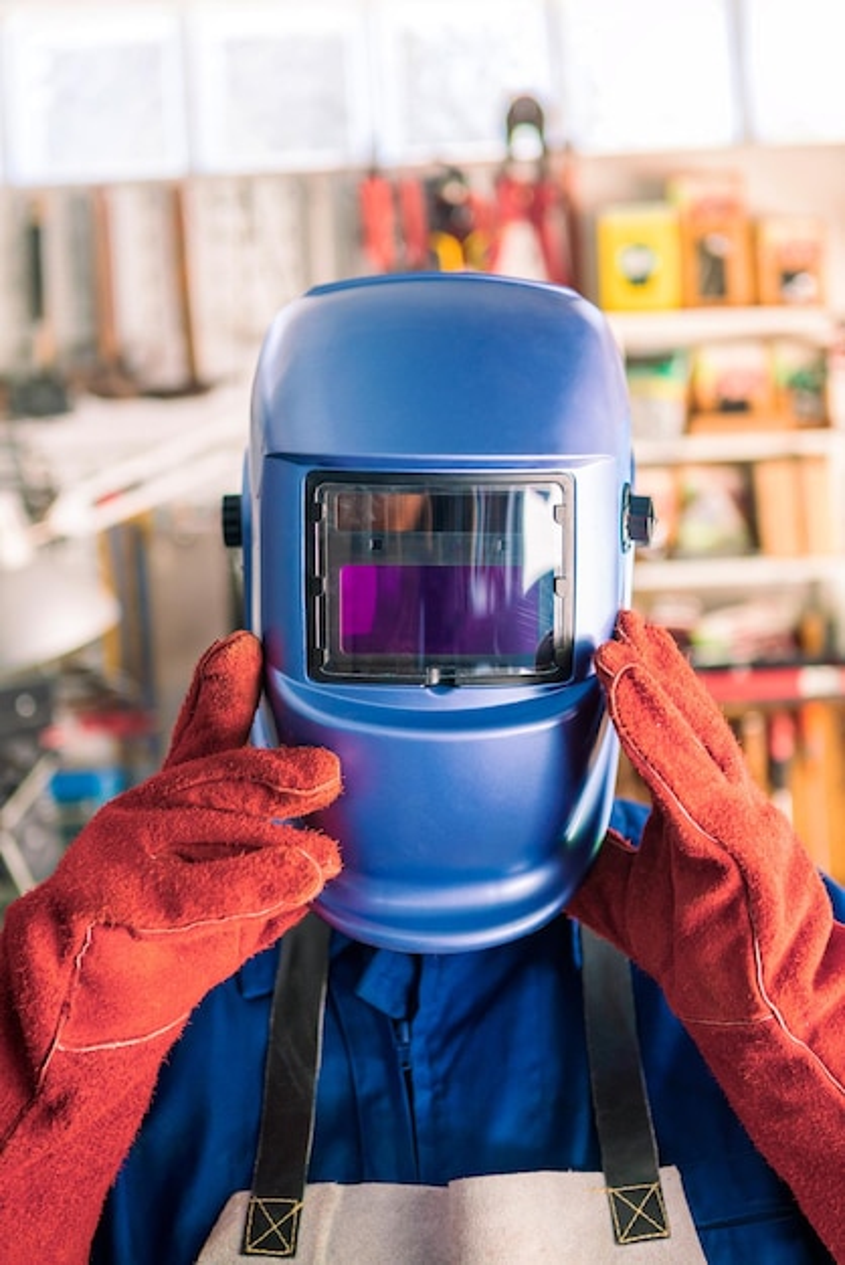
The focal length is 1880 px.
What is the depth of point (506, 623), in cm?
106.3
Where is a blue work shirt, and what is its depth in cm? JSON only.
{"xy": [437, 1096], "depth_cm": 109.9}
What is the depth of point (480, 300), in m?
1.073
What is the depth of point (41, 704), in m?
2.133
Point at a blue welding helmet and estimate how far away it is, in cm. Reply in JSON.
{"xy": [441, 589], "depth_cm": 106.1}
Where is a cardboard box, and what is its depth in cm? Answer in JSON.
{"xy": [712, 239], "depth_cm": 256.0}
